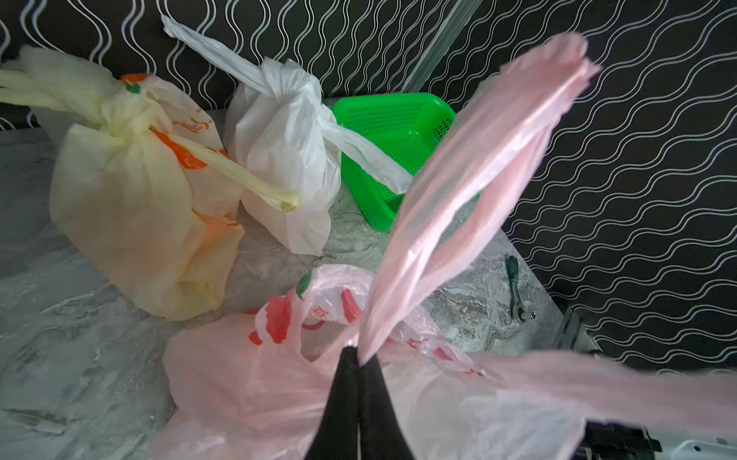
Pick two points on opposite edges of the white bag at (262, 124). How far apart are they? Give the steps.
Real span ≈ 14.3 cm
Endpoints: (231, 155), (313, 75)
Span in pixels = √((313 - 231)² + (155 - 75)²) = 115 px
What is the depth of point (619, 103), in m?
0.505
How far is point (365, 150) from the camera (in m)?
0.340
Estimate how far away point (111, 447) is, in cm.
24.4
